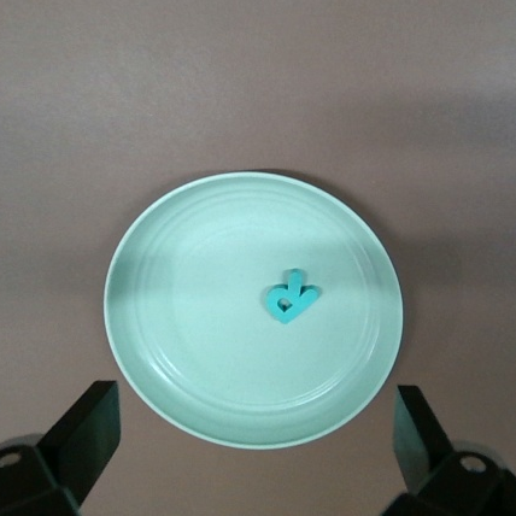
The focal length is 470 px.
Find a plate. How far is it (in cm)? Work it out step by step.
Location: (236, 250)
Edge pixels: (105, 310), (402, 310)
Span in pixels = 402 - 105 = 297 px
True span ≈ 19.9 cm
Depth = focal length * true span / span in pixels = 470 * 19.9 / 297 = 31.5 cm
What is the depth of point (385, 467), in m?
0.366
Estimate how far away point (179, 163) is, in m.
0.314
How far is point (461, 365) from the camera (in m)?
0.342
